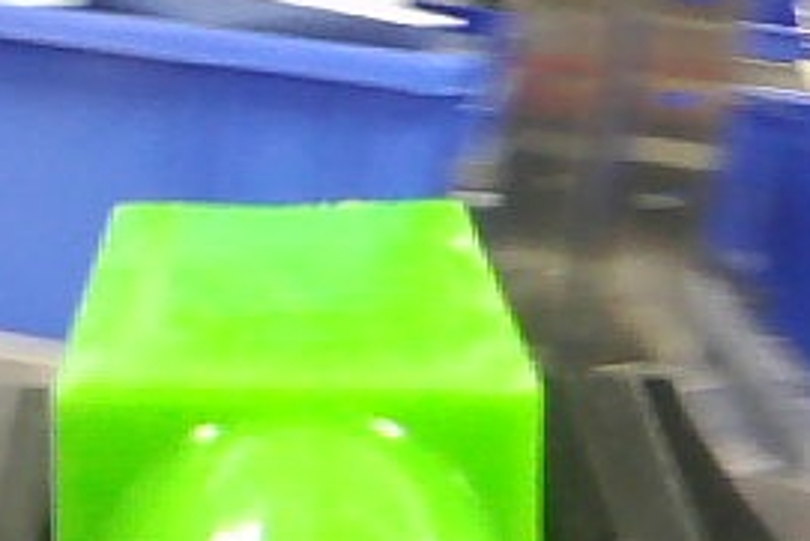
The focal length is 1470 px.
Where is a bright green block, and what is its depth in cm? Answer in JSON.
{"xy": [303, 339], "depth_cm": 9.8}
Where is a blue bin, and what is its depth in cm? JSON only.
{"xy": [97, 159], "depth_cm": 65.1}
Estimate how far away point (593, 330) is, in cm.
75.6
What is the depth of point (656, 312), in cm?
75.1
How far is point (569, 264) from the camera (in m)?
0.752
